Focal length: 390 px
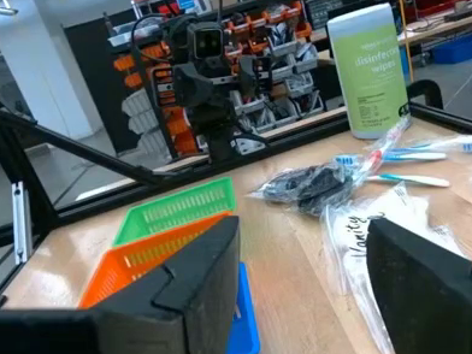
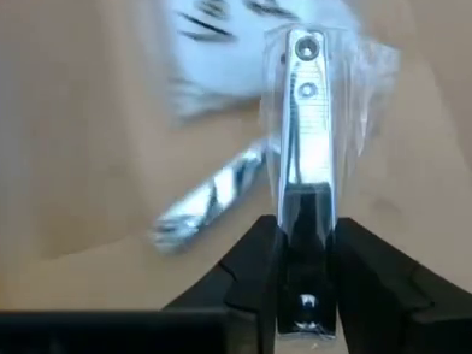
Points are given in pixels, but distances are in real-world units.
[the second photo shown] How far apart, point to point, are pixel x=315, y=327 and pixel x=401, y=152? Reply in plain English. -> Just about 10.1 centimetres.
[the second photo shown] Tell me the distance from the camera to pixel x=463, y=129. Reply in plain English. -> It's 16.3 centimetres away.
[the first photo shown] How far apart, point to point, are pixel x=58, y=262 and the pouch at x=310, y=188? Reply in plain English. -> Approximately 40.0 centimetres.
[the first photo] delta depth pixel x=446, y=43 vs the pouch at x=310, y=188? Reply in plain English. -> It's 312.0 centimetres deeper.
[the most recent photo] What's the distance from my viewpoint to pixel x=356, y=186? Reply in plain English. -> Around 16.2 centimetres.
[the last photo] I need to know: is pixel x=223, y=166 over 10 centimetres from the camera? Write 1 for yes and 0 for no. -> 1
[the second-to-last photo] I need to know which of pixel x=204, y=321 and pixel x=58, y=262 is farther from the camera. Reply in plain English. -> Pixel x=58, y=262 is farther.
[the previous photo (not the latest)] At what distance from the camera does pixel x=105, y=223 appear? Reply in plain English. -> It's about 71.0 centimetres away.
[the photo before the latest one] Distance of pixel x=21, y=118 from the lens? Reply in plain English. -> I'd estimate 70.5 centimetres.
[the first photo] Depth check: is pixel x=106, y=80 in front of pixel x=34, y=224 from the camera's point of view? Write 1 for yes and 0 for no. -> 0
